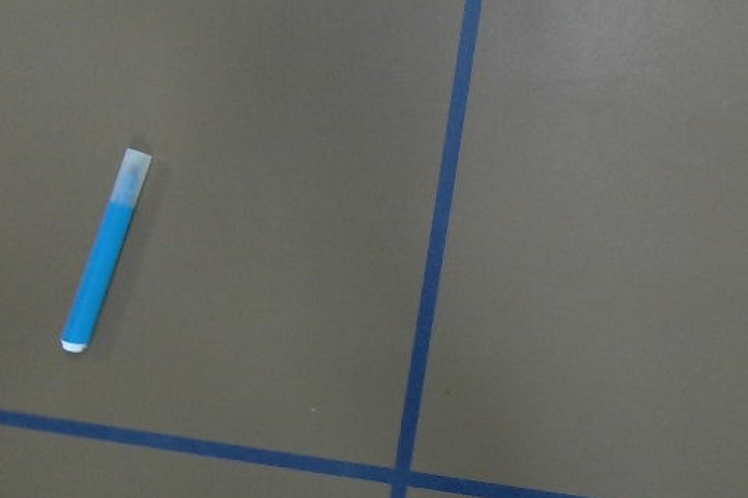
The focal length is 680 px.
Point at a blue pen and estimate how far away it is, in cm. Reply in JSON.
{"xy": [112, 234], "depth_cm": 41.8}
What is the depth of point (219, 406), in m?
0.427
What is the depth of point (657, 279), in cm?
40.9
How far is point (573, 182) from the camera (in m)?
0.411
